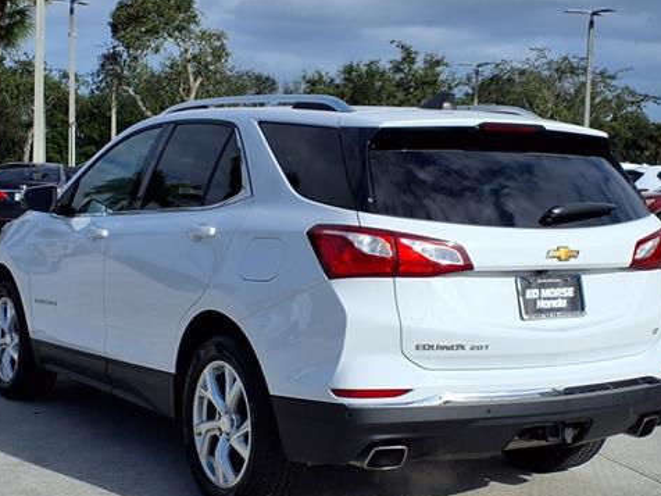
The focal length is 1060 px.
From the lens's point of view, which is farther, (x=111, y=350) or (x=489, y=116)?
(x=111, y=350)

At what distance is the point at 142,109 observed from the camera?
1743 inches

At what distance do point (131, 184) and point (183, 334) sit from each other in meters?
1.22

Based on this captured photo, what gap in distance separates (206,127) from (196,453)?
5.31 feet

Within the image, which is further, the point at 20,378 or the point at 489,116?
the point at 20,378

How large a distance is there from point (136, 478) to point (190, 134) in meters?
1.77

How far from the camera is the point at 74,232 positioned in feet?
20.2

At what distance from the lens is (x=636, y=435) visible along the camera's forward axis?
4.82 metres

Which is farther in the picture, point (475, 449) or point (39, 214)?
point (39, 214)

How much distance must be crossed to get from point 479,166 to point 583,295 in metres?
0.70

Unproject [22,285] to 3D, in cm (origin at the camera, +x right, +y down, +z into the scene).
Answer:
(-197, 24, 679)

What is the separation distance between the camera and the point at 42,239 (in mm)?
6568

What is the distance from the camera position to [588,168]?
482cm

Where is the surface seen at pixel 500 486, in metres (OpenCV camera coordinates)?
(0.85, 1.19, 5.27)

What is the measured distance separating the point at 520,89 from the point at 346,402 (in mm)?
52531

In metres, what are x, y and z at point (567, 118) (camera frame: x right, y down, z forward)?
(11.36, -6.20, 51.09)

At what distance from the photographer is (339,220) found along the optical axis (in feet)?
13.7

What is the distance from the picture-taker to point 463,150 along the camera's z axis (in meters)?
4.48

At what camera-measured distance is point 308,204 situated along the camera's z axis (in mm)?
4354

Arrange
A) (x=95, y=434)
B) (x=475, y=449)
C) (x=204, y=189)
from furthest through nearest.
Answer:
(x=95, y=434), (x=204, y=189), (x=475, y=449)

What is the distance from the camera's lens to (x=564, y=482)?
538cm

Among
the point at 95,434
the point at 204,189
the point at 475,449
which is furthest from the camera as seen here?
the point at 95,434

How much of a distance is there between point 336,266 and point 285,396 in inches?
23.2
